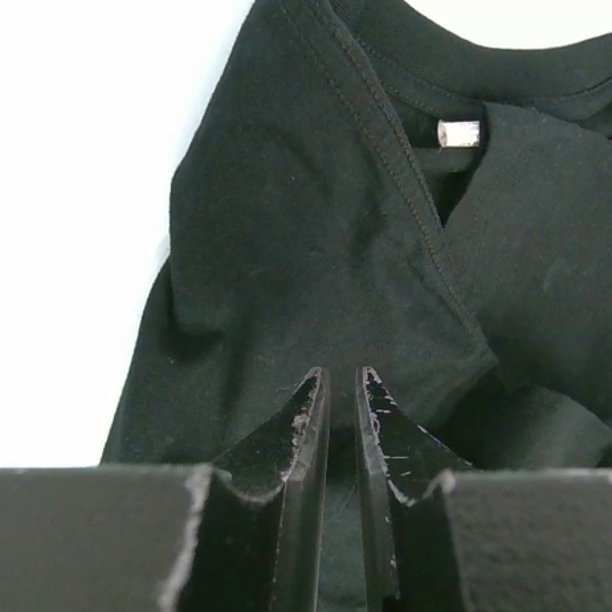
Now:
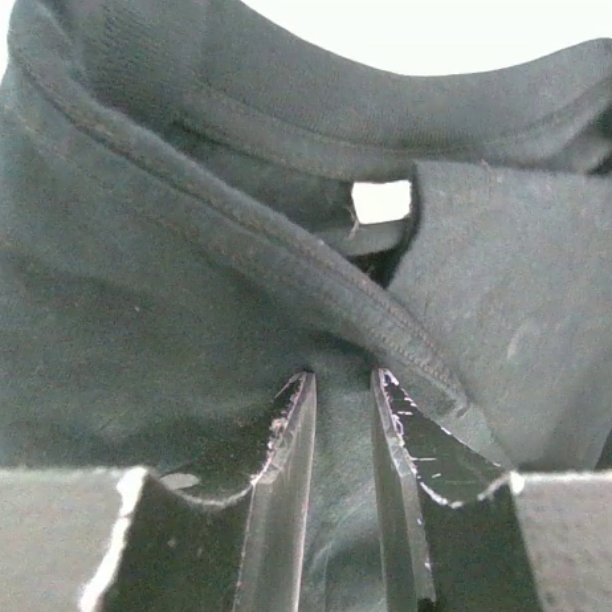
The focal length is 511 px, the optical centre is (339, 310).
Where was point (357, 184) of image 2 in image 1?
[441, 121]
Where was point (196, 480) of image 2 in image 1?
on the gripper
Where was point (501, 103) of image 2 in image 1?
[549, 79]
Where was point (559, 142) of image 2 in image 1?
[589, 115]
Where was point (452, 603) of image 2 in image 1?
on the gripper
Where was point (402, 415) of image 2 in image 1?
on the gripper
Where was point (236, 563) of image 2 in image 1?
on the gripper
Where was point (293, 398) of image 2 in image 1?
on the gripper
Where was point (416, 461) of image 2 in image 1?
on the gripper
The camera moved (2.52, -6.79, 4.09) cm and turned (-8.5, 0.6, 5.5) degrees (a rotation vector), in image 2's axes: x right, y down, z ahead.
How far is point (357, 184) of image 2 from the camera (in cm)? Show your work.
In image 1: (441, 121)
Lens distortion: small
With the camera's turn undone = (441, 121) rotated by (8.5, -0.6, -5.5) degrees = (419, 20)
Shift in y = 20 − 184 = -164 px
Pixels from centre = 20 − 310 = -290 px
Depth = (focal length × move down − pixels from centre × move ahead) / shift = (511 × (-6.79) − (-290) × 4.09) / (-164) = (-3469.69 − (-1186.1)) / (-164) = -2283.59 / (-164) = 13.9 cm
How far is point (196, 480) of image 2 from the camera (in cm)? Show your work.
In image 1: it moves with the camera, so can't triangulate
Estimated depth ≈ 7.0 cm
